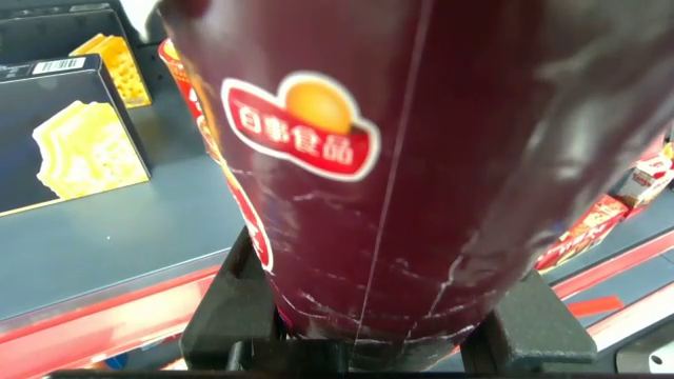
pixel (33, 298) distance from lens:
22.7 centimeters
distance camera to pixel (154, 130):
36.0 centimeters
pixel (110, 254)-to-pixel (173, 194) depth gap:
4.5 centimeters
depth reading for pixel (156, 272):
24.2 centimeters
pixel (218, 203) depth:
29.1 centimeters
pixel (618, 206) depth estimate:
61.6 centimeters
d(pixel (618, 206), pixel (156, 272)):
73.8 centimeters
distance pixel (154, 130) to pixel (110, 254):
15.8 centimeters
